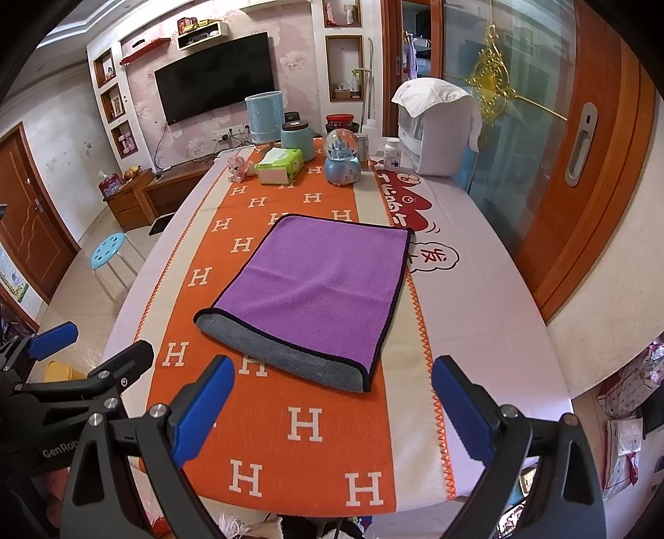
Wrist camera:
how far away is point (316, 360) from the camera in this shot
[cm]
around 34.3 cm
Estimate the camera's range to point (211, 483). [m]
around 0.231 m
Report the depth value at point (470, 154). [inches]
around 24.2 in
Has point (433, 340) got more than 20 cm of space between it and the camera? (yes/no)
yes
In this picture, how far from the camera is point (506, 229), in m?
around 0.561 m
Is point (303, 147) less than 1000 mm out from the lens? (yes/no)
yes
